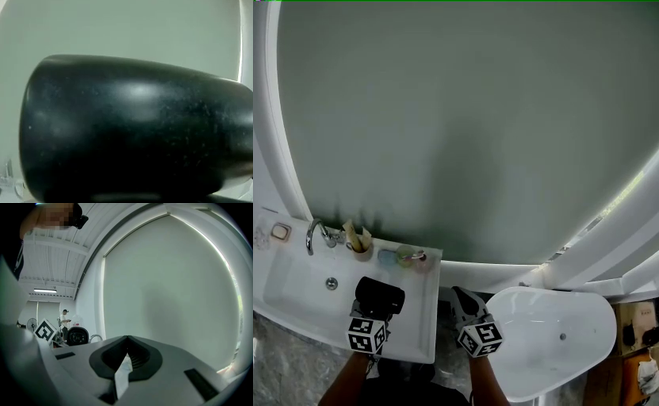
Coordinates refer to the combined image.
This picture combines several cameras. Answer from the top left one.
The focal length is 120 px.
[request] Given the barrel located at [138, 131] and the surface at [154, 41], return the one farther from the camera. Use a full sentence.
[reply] Of the two, the barrel located at [138, 131] and the surface at [154, 41], the farther is the surface at [154, 41].
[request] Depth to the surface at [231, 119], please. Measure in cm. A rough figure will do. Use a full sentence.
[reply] The surface at [231, 119] appears at a camera distance of 6 cm.
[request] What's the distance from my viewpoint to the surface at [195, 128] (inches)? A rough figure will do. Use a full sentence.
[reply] The surface at [195, 128] has a depth from the camera of 2 in.
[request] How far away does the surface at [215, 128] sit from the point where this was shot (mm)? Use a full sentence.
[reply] The surface at [215, 128] has a depth from the camera of 60 mm.
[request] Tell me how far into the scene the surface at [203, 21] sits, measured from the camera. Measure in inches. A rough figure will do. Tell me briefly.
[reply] The surface at [203, 21] is at a depth of 28 in.
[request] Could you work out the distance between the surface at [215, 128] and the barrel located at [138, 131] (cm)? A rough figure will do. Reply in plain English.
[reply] Straight-line distance, the surface at [215, 128] to the barrel located at [138, 131]: 4 cm.
